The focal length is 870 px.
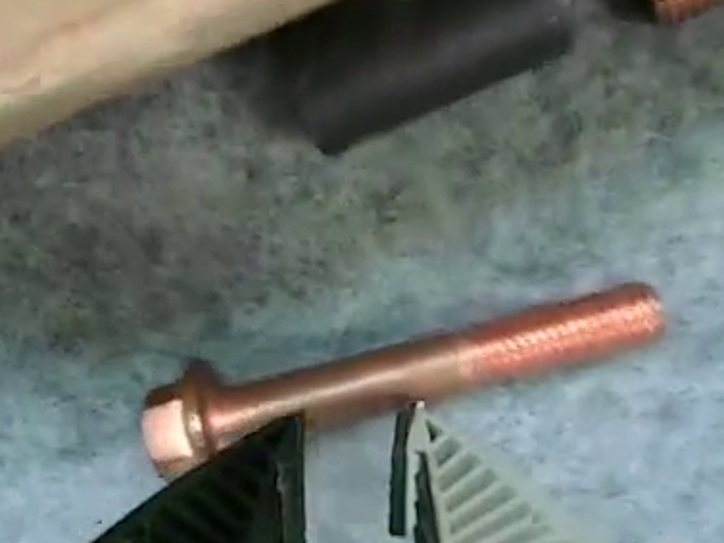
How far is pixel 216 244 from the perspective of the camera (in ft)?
0.417

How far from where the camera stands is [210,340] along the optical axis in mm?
131

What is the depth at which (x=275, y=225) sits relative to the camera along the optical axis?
0.414ft

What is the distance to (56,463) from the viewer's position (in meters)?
0.137

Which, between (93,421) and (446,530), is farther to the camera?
(93,421)

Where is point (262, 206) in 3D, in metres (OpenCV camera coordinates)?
(-0.014, -0.009, 0.125)

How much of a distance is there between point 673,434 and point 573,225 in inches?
1.48

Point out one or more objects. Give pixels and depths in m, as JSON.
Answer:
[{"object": "bolt", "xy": [408, 373], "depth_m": 0.127}, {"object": "loose sleeve", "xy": [434, 31], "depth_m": 0.104}]

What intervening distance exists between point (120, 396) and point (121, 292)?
1.7cm

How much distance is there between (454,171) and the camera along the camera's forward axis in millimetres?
123

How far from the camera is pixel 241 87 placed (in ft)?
0.396

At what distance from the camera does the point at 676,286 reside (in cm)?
12.8

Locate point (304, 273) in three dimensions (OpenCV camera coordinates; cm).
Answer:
(-0.9, 0.0, 12.8)

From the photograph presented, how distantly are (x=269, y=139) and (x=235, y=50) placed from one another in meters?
0.013

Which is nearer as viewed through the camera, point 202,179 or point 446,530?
point 446,530

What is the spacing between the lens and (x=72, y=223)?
126 mm
